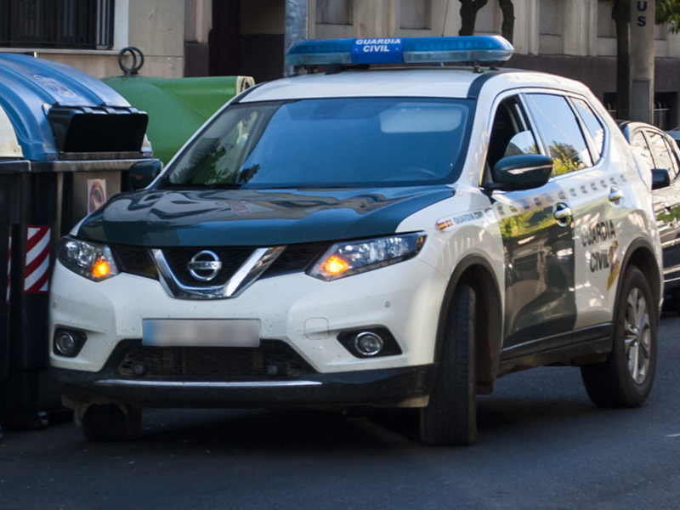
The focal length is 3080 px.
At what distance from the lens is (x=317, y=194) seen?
13.4m

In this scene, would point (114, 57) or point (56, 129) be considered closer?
point (56, 129)

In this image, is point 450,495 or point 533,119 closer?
point 450,495

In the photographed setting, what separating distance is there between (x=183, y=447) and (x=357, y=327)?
6.08 ft

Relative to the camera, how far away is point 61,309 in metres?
13.1

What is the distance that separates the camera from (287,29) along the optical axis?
2751 centimetres

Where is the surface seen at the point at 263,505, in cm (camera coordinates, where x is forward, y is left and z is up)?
(1117, 28, -91)

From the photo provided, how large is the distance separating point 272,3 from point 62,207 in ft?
95.8

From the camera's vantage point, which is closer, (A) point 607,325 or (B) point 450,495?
(B) point 450,495

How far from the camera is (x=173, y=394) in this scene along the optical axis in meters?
12.4

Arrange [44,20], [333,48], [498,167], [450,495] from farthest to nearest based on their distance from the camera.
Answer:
[44,20], [333,48], [498,167], [450,495]

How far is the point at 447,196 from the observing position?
13.1m

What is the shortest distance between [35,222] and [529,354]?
104 inches

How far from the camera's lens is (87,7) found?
116 ft

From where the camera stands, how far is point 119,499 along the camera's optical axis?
1147 cm

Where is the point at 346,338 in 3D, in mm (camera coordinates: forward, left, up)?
(12243, -25, -333)

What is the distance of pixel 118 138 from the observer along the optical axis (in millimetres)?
16549

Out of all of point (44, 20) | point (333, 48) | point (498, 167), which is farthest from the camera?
point (44, 20)

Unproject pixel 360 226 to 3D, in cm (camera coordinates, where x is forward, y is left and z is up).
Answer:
(1229, -8, 11)

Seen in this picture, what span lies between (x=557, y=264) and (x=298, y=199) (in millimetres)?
1985

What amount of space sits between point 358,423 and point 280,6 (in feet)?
98.0

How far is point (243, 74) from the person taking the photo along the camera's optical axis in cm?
4446

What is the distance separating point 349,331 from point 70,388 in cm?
146
